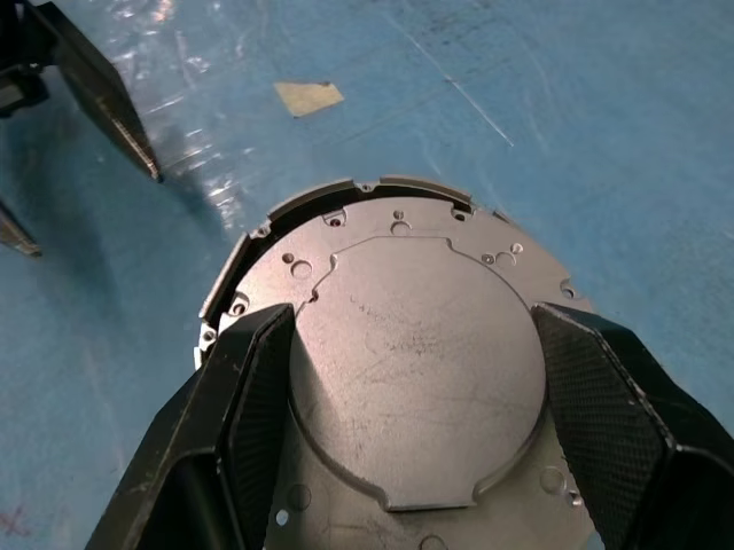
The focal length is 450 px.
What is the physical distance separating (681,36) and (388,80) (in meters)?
0.133

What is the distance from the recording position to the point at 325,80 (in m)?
0.215

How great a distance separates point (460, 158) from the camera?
0.608 ft

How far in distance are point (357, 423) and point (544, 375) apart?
0.039 metres

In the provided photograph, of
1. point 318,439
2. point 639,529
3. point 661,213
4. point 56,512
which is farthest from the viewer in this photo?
point 661,213

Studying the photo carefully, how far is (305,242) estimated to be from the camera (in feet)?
0.374

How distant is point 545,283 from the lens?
0.357ft

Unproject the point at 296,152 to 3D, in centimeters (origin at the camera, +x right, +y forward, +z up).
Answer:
(-2.8, 19.6, 5.3)

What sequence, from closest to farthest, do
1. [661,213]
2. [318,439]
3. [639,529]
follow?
[639,529]
[318,439]
[661,213]

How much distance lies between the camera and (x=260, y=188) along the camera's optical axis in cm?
18.9

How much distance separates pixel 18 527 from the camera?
139 millimetres

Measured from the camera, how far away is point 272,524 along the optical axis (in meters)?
0.080

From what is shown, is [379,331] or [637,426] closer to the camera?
[637,426]

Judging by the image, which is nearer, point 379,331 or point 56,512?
point 379,331

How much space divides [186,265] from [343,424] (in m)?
0.116

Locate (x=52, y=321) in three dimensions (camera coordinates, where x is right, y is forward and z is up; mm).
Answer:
(-118, 171, -18)

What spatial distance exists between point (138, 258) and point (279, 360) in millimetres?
120

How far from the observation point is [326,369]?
0.300 feet

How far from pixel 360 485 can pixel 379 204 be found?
6.8 cm

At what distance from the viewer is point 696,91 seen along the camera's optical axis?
7.37 inches

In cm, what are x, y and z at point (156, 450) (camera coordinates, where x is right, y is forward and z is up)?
(-2.8, 6.0, -2.4)

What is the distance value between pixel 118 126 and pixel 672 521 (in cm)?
17.8

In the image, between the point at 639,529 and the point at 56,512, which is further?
the point at 56,512
